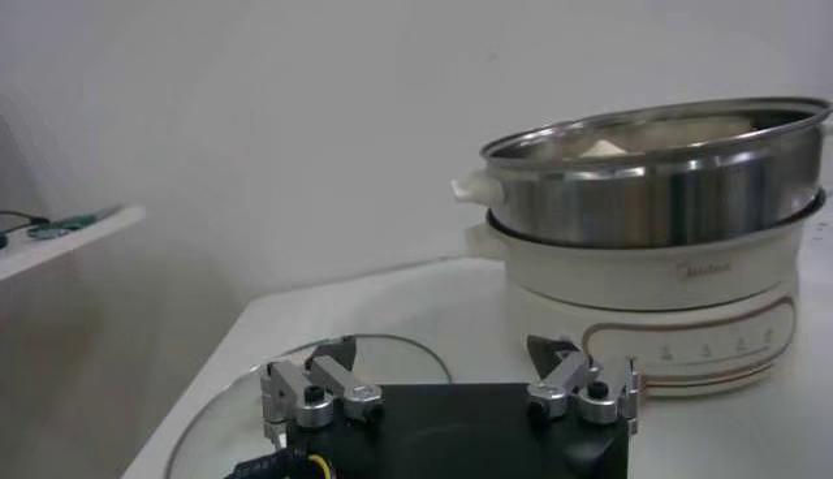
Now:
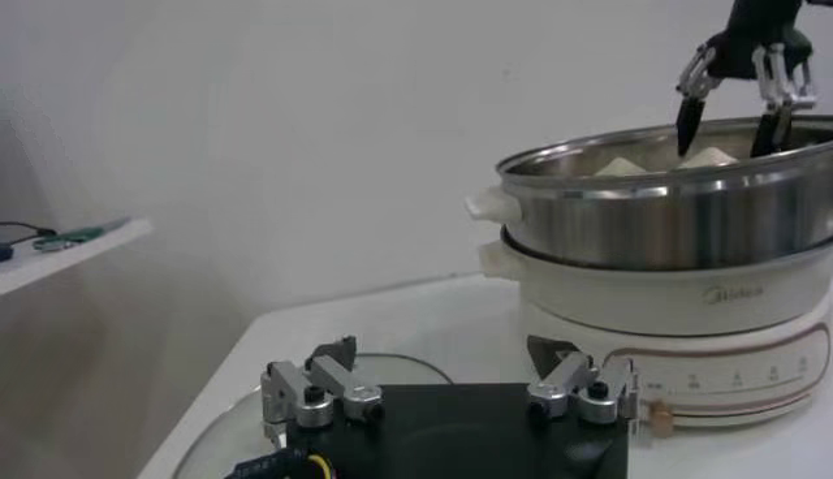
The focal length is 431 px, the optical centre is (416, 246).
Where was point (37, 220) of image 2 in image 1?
[30, 209]
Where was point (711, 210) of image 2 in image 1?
[685, 189]
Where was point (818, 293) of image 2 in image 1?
[784, 268]
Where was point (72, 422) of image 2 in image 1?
[72, 406]
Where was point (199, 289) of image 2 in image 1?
[194, 275]
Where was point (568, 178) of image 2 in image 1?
[550, 161]
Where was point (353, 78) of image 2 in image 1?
[342, 63]
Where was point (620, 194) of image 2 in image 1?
[599, 175]
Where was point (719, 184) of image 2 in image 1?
[692, 164]
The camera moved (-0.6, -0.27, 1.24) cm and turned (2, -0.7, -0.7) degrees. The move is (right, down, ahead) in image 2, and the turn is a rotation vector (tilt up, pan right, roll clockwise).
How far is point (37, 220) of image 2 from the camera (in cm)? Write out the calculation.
Match in image 1: (30, 209)
Lens distortion: small
Without the rotation = (30, 209) rotated by (-2, 0.7, 0.7) degrees = (41, 220)
Disparity in x = 41 - 37 = 4 px, too small to triangulate
Estimated depth: about 72.2 cm
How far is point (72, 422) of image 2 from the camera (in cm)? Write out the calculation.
Match in image 1: (72, 406)
Lens distortion: small
Without the rotation = (72, 406) rotated by (-2, 0.7, 0.7) degrees = (74, 417)
Disparity in y = 417 - 422 = -5 px, too small to triangulate
Estimated depth: about 83.5 cm
